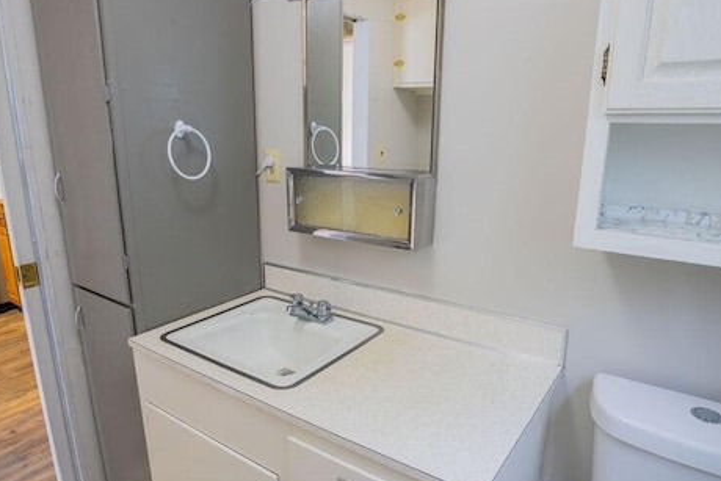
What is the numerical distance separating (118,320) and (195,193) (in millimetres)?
486

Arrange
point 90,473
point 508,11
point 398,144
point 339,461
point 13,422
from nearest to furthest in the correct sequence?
point 339,461 → point 508,11 → point 398,144 → point 90,473 → point 13,422

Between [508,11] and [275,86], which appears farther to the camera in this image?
[275,86]

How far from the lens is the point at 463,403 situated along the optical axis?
1.07 m

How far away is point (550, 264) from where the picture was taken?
1.23 m

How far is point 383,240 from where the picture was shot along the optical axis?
1414 millimetres

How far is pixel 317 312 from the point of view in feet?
4.99

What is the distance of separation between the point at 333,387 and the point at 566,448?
0.70 m

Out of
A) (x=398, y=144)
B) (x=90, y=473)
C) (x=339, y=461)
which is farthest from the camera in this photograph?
(x=90, y=473)

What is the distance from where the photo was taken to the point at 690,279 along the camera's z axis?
1077 millimetres

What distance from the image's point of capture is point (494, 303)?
1336mm

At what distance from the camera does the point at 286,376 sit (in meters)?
1.16

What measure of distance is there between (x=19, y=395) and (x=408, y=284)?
2436mm

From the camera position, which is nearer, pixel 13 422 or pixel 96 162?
pixel 96 162

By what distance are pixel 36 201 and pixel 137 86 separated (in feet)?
1.94

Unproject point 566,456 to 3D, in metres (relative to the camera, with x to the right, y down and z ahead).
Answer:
(0.57, 0.61, 1.28)

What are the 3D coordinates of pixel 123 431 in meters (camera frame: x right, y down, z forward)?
(-0.87, 0.70, 1.62)

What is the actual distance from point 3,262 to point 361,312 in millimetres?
3480

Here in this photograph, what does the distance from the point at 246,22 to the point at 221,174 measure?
54 cm

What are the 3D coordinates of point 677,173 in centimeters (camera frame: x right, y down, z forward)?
(71, -15, 107)

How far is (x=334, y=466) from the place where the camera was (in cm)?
97

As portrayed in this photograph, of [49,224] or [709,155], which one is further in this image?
[49,224]

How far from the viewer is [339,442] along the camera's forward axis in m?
0.94
